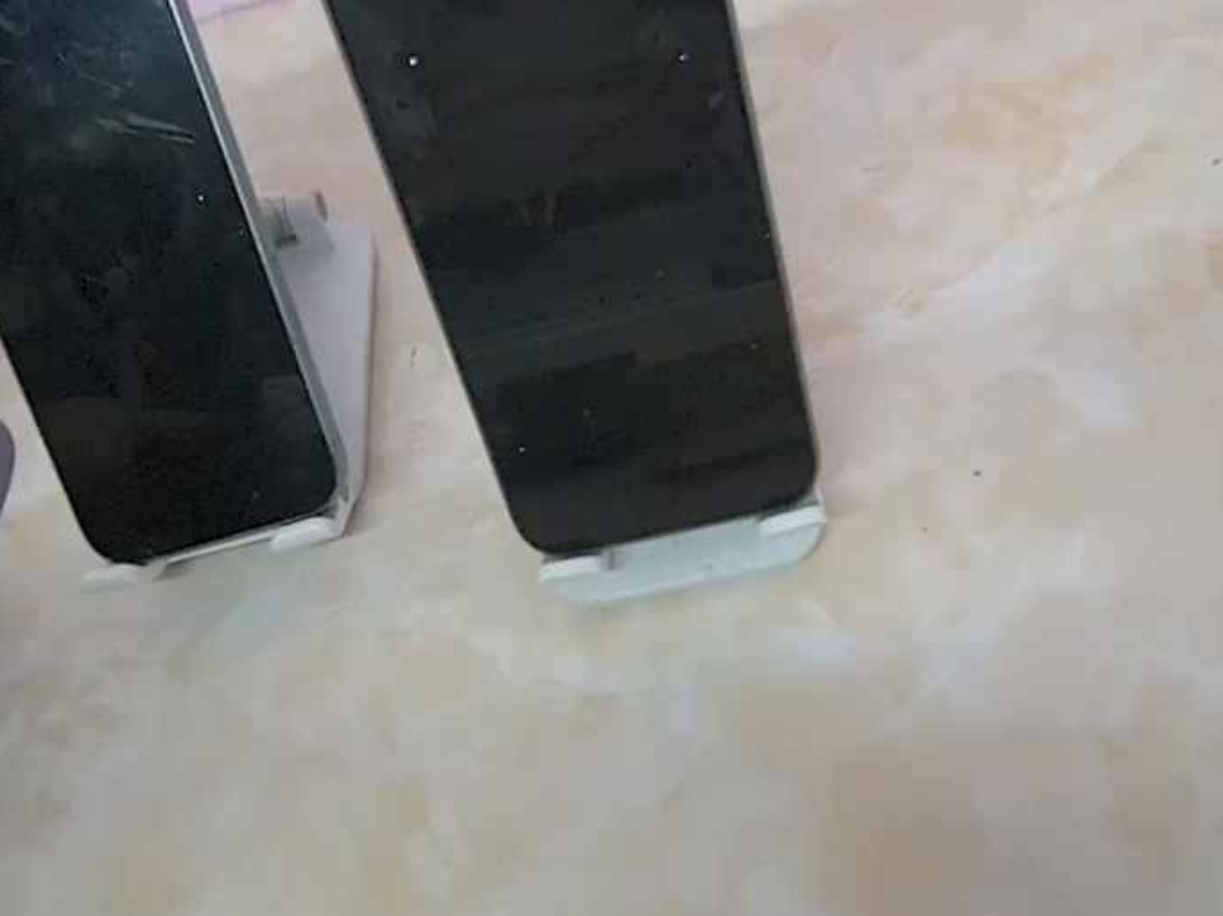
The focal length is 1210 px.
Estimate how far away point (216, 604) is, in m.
0.321
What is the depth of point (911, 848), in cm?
23.8
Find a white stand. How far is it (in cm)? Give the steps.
Position in the image: (763, 542)
Edges: (556, 589), (823, 526)
Apparent span = √((823 - 556)² + (589 - 526)²) = 274 px
Actual span ≈ 6.3 cm
Depth = focal length · actual span / apparent span = 1210 · 6.3 / 274 = 27.8 cm
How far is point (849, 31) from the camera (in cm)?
39.3
